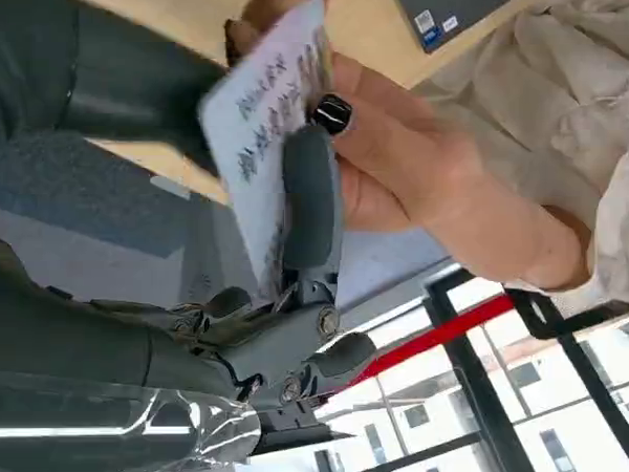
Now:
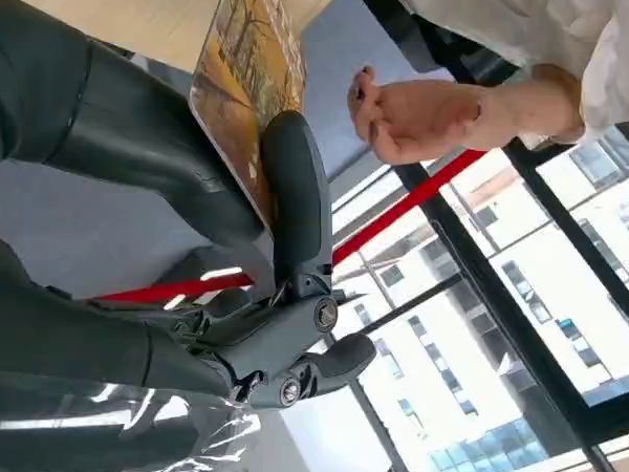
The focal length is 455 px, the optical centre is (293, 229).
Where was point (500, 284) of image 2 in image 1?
[523, 455]
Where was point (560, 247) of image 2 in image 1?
[599, 429]
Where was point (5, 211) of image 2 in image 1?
[34, 268]
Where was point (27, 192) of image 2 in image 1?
[59, 255]
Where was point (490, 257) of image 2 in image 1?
[516, 422]
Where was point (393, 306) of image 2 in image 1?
[407, 453]
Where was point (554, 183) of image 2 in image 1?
[595, 354]
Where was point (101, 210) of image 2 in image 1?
[124, 286]
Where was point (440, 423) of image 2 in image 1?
out of view
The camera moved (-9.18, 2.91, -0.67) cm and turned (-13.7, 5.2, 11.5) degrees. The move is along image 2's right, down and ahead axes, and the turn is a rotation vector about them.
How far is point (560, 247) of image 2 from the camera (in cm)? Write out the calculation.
In image 1: (599, 429)
Lens distortion: small
Without the rotation = (599, 429) rotated by (13.7, -5.2, -11.5) degrees = (547, 250)
Parallax in x = 547 - 560 = -13 px
Pixels from centre = 547 - 293 = 254 px
Depth = (focal length × move right - pixels from centre × move ahead) / parallax = (455 × (-9.18) - 254 × (-0.67)) / (-13) = (-4176.9 - (-170.18)) / (-13) = -4006.72 / (-13) = 308.2 cm
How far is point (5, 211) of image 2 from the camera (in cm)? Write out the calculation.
In image 1: (34, 268)
Lens distortion: small
Without the rotation = (34, 268) rotated by (13.7, -5.2, -11.5) degrees = (-19, 217)
Parallax in x = -19 - 5 = -24 px
Pixels from centre = -19 - 293 = -312 px
Depth = (focal length × move right - pixels from centre × move ahead) / parallax = (455 × (-9.18) - (-312) × (-0.67)) / (-24) = (-4176.9 - 209.04) / (-24) = -4385.94 / (-24) = 182.7 cm
